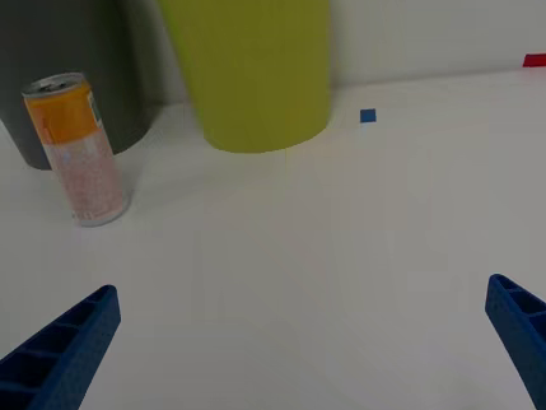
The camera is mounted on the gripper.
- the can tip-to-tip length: 14 cm
